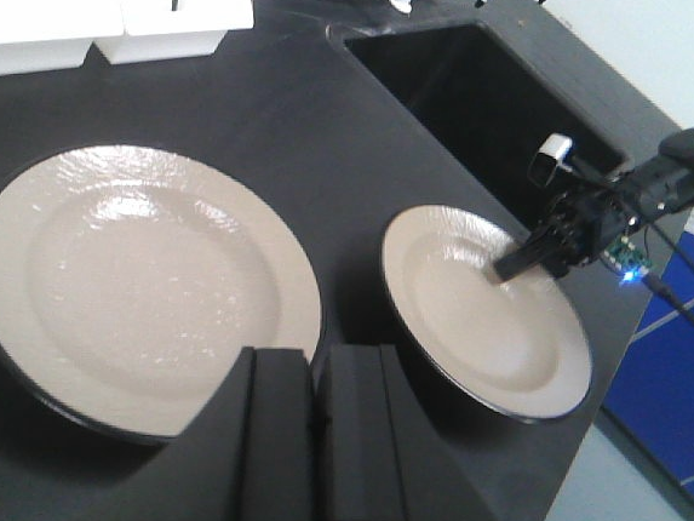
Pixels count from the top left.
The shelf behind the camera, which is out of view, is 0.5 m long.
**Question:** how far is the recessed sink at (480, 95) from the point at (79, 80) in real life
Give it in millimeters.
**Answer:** about 832 mm

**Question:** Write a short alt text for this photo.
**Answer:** Two beige plates on a dark countertop, with a black robot arm reaching in from the right.

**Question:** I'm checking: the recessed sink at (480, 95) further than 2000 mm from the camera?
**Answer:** no

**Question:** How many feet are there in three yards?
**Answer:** There are 9 feet in three yards.

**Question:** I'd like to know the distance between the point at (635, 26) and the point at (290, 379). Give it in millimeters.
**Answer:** about 1501 mm

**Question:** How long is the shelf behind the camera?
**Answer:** 0.5 m

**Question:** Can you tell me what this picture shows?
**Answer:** It shows a robot gripper's view of a dark counter with two shiny beige dishes, a black recessed basin, white containers and another robot arm at the right.

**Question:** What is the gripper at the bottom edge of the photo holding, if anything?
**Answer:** Nothing that can be seen

